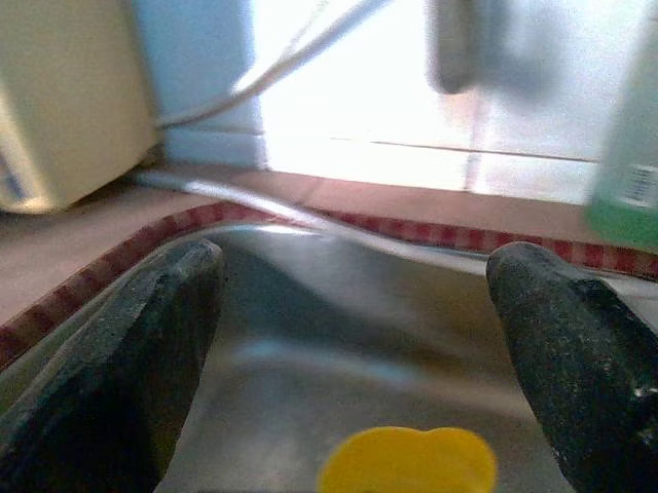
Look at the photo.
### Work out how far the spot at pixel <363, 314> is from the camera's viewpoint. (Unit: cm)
34.2 cm

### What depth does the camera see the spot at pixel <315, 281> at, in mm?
342 mm

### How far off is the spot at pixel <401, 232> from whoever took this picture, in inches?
12.4 in

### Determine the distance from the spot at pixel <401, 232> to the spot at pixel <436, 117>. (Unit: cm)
10.4 cm

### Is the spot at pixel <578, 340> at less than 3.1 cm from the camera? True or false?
false

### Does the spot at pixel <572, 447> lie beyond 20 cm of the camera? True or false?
false

